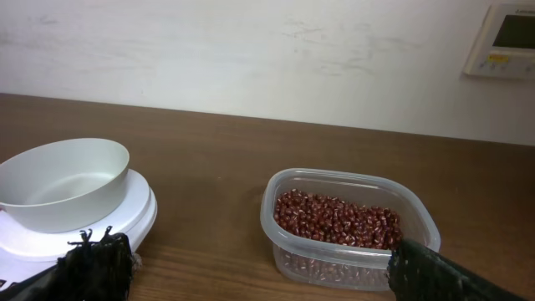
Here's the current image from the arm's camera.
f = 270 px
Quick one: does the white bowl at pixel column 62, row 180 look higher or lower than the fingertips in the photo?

Higher

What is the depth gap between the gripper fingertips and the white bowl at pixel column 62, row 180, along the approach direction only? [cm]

Roughly 19.8 cm

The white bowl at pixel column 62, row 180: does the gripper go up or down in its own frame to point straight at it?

Down

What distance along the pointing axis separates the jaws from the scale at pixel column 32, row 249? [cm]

Roughly 11.3 cm

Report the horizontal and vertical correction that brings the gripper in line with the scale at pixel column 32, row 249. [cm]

Left by 21.4 cm; down by 11.4 cm

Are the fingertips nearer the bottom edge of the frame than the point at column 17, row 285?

No

